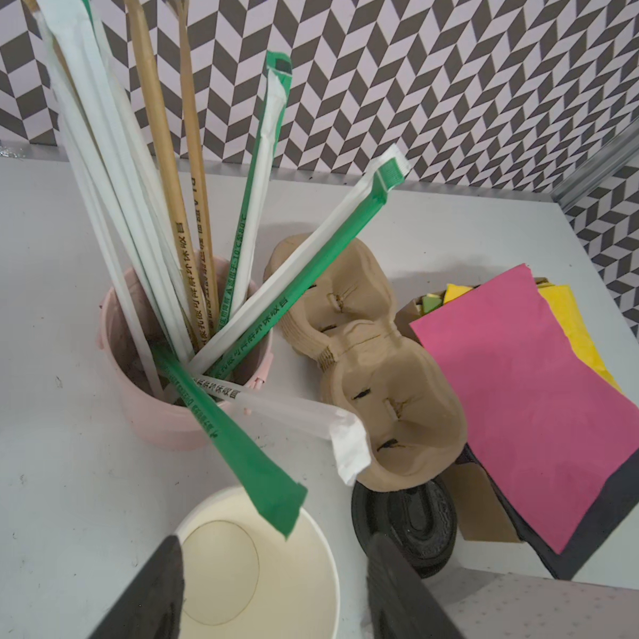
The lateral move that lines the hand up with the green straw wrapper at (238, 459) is 9 mm left.
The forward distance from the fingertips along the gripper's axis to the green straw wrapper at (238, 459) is 36 mm.
